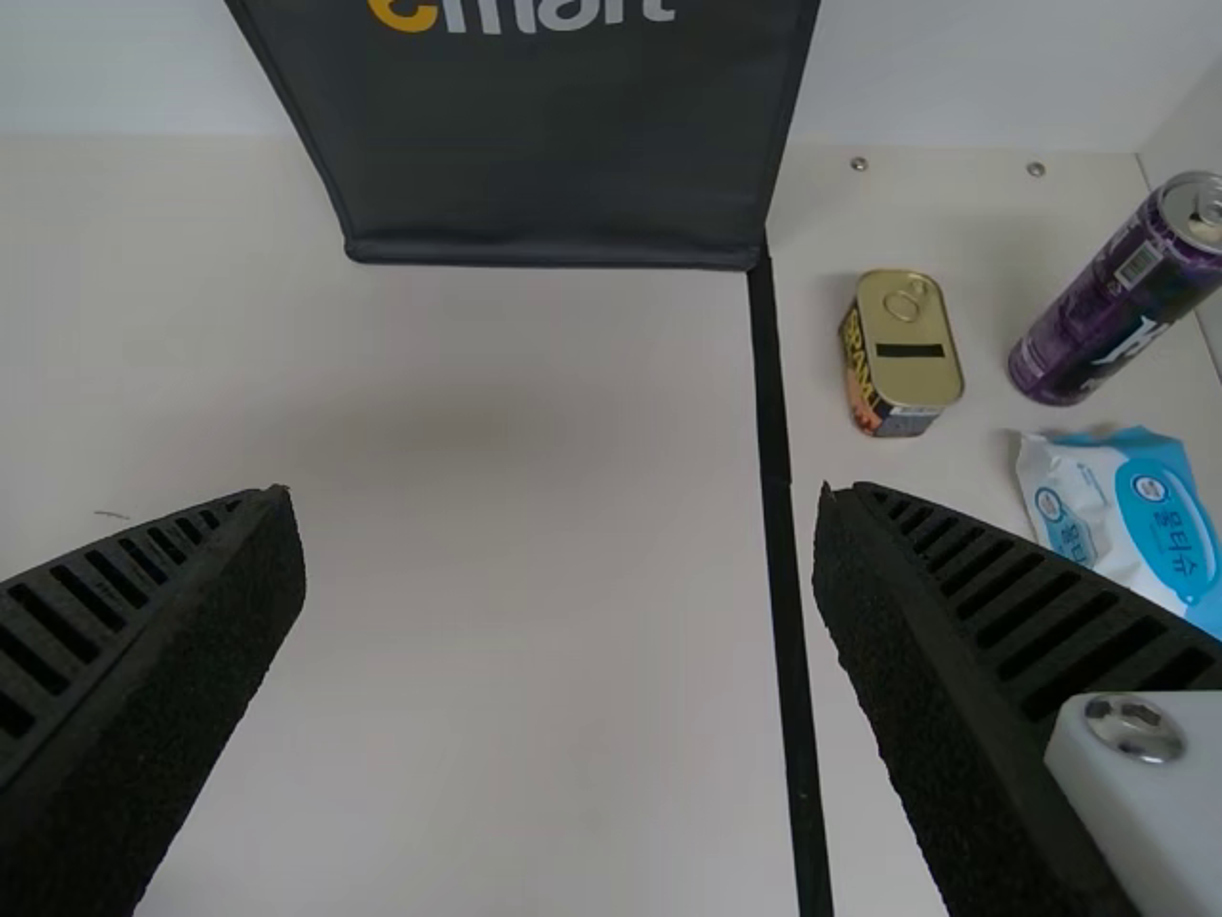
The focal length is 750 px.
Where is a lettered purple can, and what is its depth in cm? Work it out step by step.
Pixel: (1117, 297)
Endpoints: (1093, 258), (1169, 328)
Span in the image = sqrt((1169 - 1093)^2 + (328 - 258)^2) = 103 px
True span ≈ 5.5 cm
Distance = focal length * true span / span in the image = 750 * 5.5 / 103 = 40.0 cm
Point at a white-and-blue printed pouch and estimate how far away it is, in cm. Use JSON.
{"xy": [1127, 512], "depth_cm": 40.8}
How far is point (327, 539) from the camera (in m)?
0.45
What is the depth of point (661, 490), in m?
0.47
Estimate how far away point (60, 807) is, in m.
0.06
